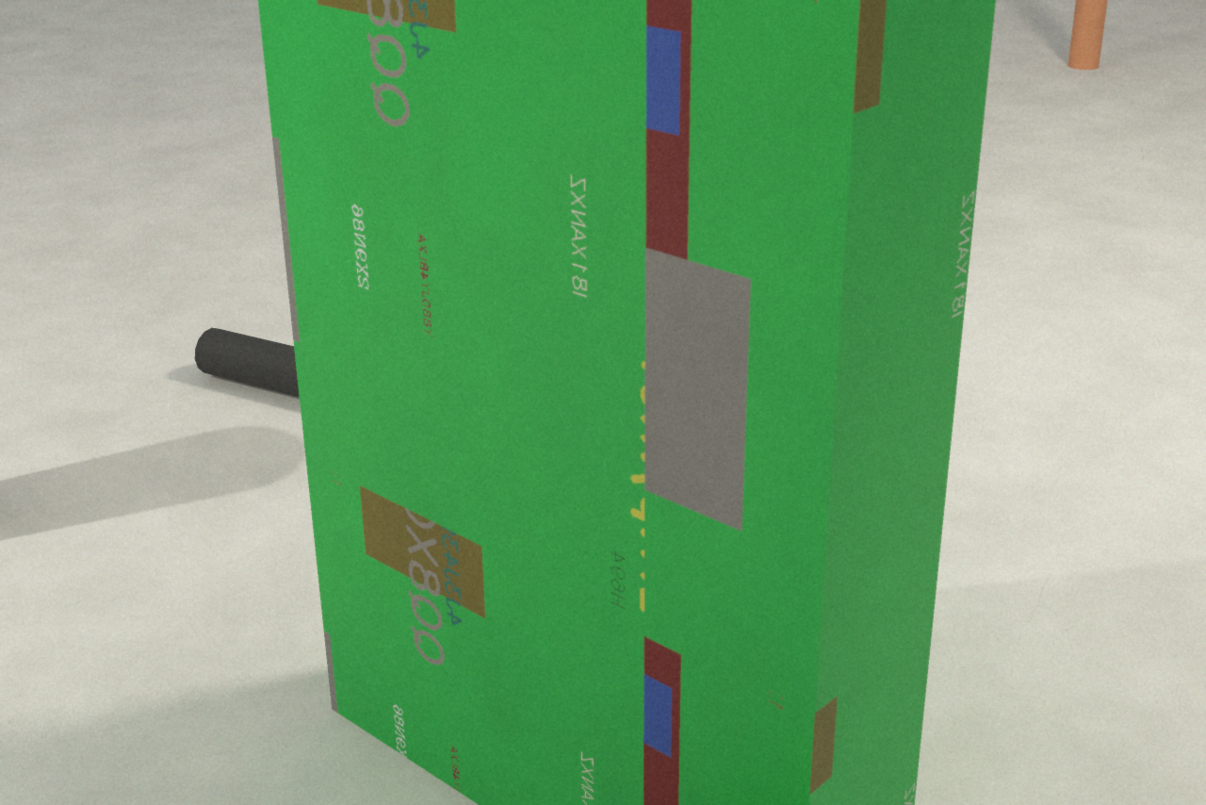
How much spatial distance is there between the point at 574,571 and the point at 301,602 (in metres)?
0.22

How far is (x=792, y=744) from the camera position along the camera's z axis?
0.39 meters

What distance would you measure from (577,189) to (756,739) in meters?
0.15

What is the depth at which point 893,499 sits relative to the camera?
379 mm

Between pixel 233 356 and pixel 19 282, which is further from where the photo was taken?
pixel 19 282

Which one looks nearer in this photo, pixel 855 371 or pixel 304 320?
pixel 855 371

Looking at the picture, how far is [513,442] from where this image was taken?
428 millimetres

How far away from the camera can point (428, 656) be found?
49.5 centimetres

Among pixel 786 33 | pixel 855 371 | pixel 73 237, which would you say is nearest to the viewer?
pixel 786 33

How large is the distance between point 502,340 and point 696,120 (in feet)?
0.32

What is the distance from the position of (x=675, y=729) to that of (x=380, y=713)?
0.15 m

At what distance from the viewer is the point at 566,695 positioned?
0.45 m

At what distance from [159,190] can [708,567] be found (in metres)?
0.82

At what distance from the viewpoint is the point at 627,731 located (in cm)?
43.6

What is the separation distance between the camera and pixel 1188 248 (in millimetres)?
981

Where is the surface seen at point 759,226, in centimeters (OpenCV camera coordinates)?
(3.5, -3.9, 34.2)

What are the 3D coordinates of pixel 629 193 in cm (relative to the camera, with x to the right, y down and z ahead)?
(0.6, -5.0, 36.6)

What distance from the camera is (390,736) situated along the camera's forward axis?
1.734 ft

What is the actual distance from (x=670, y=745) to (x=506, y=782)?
8.5 cm

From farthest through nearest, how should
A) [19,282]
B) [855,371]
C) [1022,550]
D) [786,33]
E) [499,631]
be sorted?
[19,282], [1022,550], [499,631], [855,371], [786,33]

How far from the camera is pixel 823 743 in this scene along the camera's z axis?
38.9 centimetres

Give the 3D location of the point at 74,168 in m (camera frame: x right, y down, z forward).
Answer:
(-0.401, -0.178, 1.161)

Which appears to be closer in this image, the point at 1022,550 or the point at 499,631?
the point at 499,631
